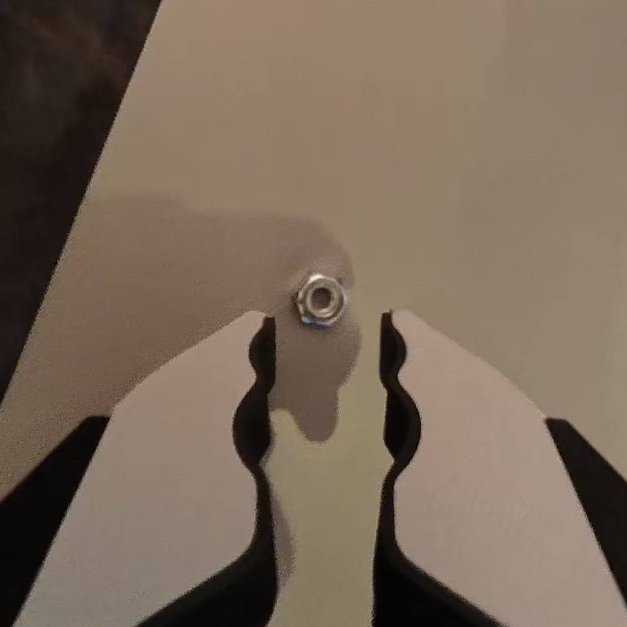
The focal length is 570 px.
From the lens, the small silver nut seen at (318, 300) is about 0.16m away.
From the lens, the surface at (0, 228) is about 0.16m away.
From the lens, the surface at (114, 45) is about 0.16m away.
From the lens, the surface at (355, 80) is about 0.16m away.
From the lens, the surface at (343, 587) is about 0.18m away.
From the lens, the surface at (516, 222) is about 0.17m away.
